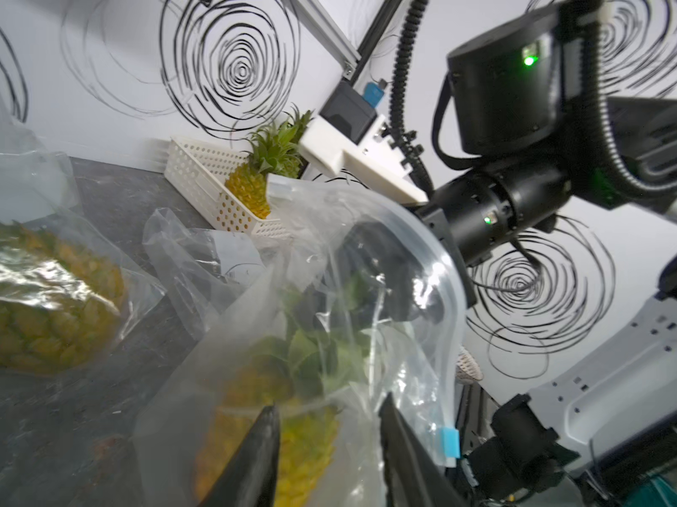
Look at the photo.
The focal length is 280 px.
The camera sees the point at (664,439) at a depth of 0.561 m.
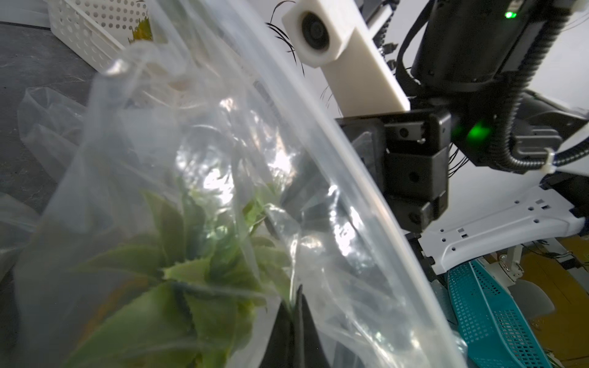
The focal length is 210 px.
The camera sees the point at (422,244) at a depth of 0.368 m.
